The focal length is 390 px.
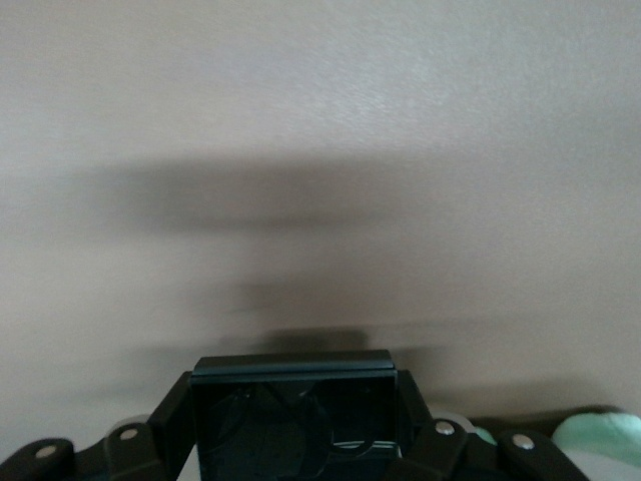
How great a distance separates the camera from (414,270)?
0.524 ft

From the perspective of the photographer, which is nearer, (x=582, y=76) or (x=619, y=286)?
(x=582, y=76)

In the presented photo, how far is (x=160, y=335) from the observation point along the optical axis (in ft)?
0.554

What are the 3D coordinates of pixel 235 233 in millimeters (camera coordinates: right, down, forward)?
(-35, -3, 157)

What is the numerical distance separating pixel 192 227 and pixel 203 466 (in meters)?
0.092

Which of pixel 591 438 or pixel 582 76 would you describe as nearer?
pixel 582 76

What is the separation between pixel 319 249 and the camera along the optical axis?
158mm

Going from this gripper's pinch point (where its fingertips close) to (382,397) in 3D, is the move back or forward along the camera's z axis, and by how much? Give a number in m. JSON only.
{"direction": "back", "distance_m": 0.020}

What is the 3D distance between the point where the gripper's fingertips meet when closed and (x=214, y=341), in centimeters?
4.1

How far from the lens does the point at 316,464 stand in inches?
5.72

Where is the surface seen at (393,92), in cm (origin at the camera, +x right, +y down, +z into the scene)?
(2.6, -5.5, 14.2)

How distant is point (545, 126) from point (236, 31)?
119 millimetres

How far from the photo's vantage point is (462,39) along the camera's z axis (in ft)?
0.449

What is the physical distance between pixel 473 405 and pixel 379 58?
15.4cm

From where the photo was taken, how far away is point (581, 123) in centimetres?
14.4

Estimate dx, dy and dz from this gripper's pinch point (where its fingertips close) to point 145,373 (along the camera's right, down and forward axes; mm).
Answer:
(-69, 0, 10)

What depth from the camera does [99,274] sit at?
0.532 ft

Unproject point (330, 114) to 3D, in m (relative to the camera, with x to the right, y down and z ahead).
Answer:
(0.003, -0.047, 0.144)

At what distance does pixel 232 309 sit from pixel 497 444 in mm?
109

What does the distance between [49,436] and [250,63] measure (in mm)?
198

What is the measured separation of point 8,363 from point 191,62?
0.156 meters

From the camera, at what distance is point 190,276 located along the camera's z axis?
0.530ft

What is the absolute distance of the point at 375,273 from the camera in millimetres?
160

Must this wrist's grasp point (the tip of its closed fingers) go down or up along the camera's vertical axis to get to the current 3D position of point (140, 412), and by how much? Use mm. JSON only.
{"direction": "down", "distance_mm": 21}
